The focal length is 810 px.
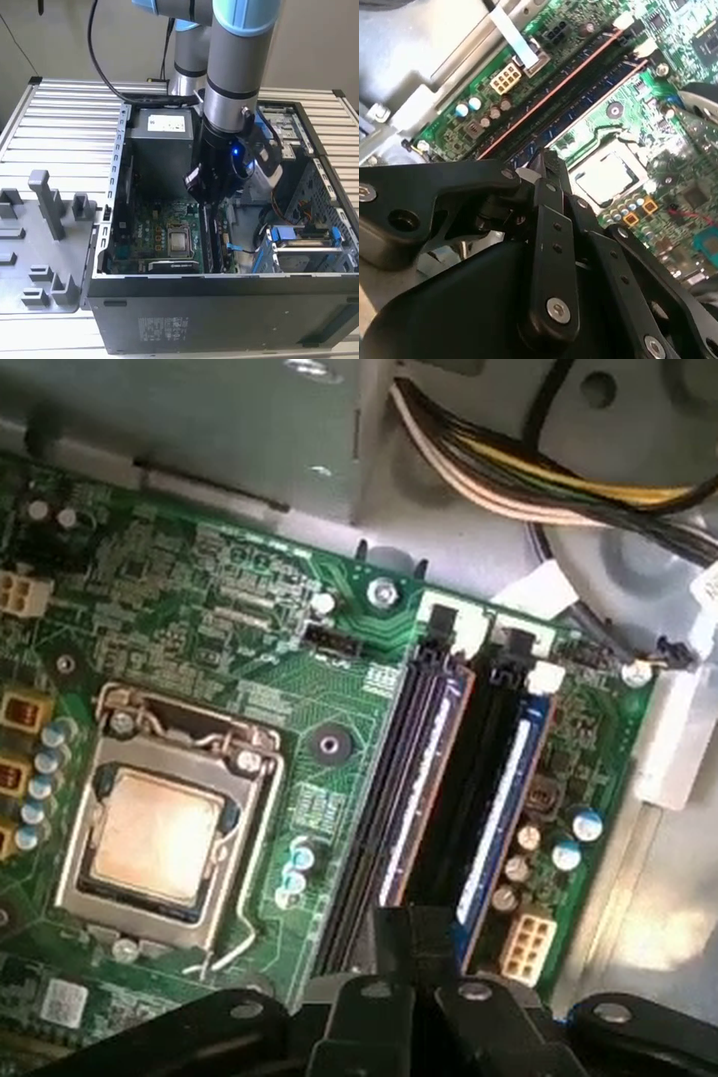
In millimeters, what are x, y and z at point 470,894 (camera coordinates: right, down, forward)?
(28, 45, 207)

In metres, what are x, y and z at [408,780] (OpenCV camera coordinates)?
(0.013, 0.017, 0.216)

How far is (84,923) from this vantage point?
0.739 feet

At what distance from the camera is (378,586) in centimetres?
21.4

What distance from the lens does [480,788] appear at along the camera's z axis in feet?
0.67

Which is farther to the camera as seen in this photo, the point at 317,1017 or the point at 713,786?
the point at 713,786

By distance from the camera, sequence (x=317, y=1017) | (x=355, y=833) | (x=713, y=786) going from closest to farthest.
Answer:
(x=317, y=1017) → (x=355, y=833) → (x=713, y=786)

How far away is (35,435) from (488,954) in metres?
0.19

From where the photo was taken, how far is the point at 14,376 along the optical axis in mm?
149

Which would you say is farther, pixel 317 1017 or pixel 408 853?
pixel 408 853

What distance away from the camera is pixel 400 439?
219 mm

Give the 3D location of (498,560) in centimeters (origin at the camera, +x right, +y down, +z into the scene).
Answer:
(3.9, -4.4, 22.4)

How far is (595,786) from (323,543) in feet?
0.33

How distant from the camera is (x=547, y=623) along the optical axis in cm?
21.9

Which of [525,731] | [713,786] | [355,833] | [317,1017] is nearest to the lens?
[317,1017]

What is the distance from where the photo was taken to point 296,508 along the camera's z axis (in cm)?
21.8

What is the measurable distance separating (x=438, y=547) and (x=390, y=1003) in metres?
0.14

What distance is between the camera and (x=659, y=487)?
8.74 inches

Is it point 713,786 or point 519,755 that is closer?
point 519,755

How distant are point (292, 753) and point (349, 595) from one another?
46mm

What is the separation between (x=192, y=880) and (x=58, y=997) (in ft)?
0.18

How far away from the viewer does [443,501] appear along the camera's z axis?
22.2cm

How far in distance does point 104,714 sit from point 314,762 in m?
0.06
